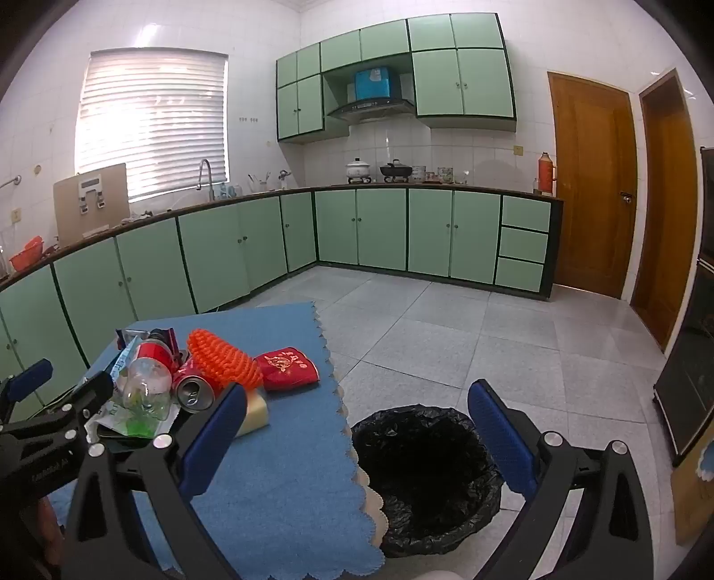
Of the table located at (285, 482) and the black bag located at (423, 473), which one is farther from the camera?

The black bag

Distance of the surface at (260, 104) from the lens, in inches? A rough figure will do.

Approximately 86in

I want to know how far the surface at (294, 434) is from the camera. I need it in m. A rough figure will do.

Approximately 0.31m

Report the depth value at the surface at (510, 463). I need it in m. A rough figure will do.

Approximately 0.07m

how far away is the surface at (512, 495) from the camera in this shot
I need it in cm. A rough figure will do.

Approximately 58cm

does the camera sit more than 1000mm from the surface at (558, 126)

Yes

